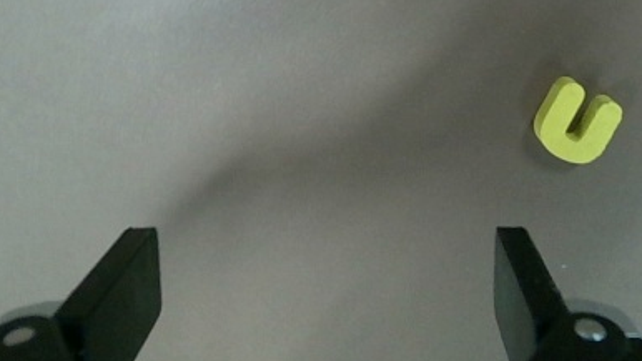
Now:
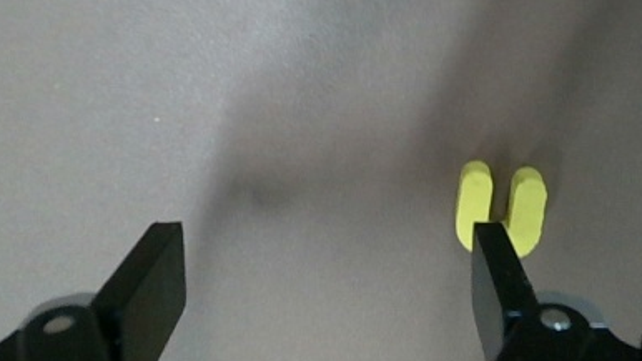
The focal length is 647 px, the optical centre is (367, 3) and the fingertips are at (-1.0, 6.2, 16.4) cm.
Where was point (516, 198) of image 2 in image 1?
[596, 116]
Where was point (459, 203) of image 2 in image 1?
[552, 105]
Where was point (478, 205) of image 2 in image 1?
[567, 110]
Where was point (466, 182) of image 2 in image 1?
[563, 90]
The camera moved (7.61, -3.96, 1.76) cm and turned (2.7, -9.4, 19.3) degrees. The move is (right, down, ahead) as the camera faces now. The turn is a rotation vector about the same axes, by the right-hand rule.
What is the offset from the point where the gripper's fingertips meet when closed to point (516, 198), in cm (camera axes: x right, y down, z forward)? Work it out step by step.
Match in image 1: (596, 116)
Lens distortion: small
With the camera's turn undone = (596, 116) rotated by (-2.7, 9.4, -19.3) degrees = (757, 49)
Shift in x = 757 - 516 = 241 px
Pixels from centre = 757 - 367 = 390 px
Depth = (focal length * move right - pixels from centre * move ahead) / shift = (647 * 7.61 - 390 * 1.76) / 241 = (4923.67 - 686.4) / 241 = 4237.27 / 241 = 17.6 cm
Right of the camera = (x - centre x) * depth / focal length = (516 - 367) * 17.6 / 647 = 4.1 cm
Down from the camera = (y - centre y) * depth / focal length = (198 - 3) * 17.6 / 647 = 5.3 cm
Offset = (right, down, depth) - fingertips = (4.1, 5.3, 17.6) - (-1.0, 6.2, 16.4) = (5.1, -0.9, 1.2) cm
If I closed now, would that point be between the fingertips? no
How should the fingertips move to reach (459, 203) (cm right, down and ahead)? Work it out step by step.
Match in image 1: (552, 105)
Lens distortion: small
With the camera's turn undone = (552, 105) rotated by (-2.7, 9.4, -19.3) degrees = (705, 53)
Shift in x = 705 - 459 = 246 px
Pixels from centre = 705 - 367 = 338 px
Depth = (focal length * move right - pixels from centre * move ahead) / shift = (647 * 7.61 - 338 * 1.76) / 246 = (4923.67 - 594.88) / 246 = 4328.79 / 246 = 17.6 cm
Right of the camera = (x - centre x) * depth / focal length = (459 - 367) * 17.6 / 647 = 2.5 cm
Down from the camera = (y - centre y) * depth / focal length = (203 - 3) * 17.6 / 647 = 5.4 cm
Offset = (right, down, depth) - fingertips = (2.5, 5.4, 17.6) - (-1.0, 6.2, 16.4) = (3.5, -0.8, 1.2) cm
If I closed now, would that point be between the fingertips? maybe
